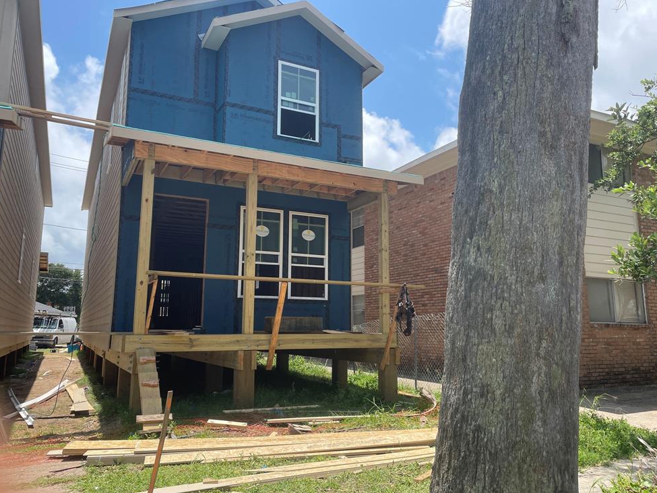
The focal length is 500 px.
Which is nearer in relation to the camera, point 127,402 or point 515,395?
point 515,395

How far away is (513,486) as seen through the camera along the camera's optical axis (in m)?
2.69

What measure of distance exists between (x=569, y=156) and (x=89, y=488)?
4.58m

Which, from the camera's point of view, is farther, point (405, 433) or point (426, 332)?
point (426, 332)

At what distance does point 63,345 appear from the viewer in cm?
3623

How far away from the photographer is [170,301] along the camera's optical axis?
15.8 meters

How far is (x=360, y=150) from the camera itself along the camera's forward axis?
12.3 meters

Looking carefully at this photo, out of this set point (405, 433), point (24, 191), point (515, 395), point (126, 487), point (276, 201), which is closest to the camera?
point (515, 395)

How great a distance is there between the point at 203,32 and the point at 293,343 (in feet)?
24.5

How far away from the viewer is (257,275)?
11.0 metres

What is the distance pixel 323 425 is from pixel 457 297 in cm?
475

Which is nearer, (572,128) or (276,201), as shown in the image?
(572,128)

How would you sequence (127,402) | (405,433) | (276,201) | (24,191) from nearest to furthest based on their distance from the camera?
(405,433) → (127,402) → (276,201) → (24,191)

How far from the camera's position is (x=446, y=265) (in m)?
13.7

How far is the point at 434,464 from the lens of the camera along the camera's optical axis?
2972mm

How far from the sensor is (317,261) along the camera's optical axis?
11.7m

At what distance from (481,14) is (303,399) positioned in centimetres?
768

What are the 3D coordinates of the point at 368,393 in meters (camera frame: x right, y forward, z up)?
(0.78, 9.87, -2.88)

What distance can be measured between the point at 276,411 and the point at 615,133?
27.5 ft

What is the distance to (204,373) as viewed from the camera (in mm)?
13019

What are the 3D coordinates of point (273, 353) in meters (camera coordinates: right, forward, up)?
(-0.94, 8.54, -1.82)

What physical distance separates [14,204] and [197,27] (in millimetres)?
6047

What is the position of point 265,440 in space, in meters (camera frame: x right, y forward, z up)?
(-0.73, 5.84, -2.24)
